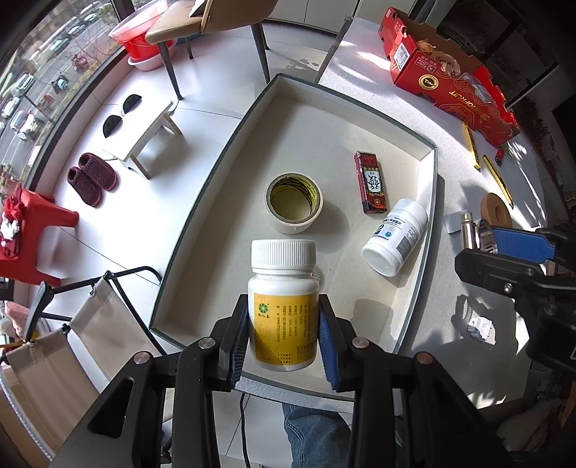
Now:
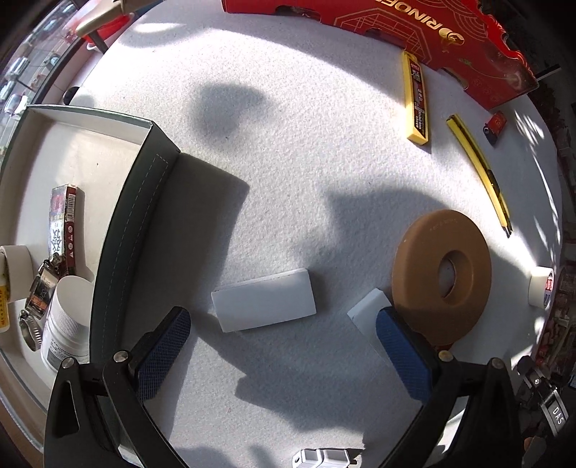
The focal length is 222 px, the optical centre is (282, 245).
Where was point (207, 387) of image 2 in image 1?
[444, 269]
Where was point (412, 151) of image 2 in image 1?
[476, 171]
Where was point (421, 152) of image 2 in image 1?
[478, 172]
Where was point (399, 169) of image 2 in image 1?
[474, 178]
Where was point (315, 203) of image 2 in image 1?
[460, 188]
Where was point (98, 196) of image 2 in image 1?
[390, 166]
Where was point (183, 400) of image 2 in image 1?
[433, 284]
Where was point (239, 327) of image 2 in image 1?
[457, 228]
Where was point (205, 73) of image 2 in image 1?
[411, 124]
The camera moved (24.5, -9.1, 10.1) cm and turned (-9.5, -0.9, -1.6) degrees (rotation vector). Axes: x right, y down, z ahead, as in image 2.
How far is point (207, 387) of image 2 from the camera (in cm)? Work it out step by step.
Match in image 1: (444, 269)
Lens distortion: too large to triangulate
Estimated depth ≈ 11.3 cm
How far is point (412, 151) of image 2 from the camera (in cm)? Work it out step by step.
Match in image 1: (476, 171)
Lens distortion: too large to triangulate
Estimated depth ≈ 11.9 cm
